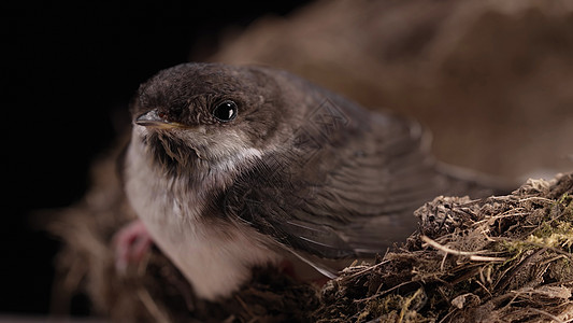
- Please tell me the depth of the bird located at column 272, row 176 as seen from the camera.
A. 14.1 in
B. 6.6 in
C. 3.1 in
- B
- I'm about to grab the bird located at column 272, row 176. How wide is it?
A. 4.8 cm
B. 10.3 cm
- A
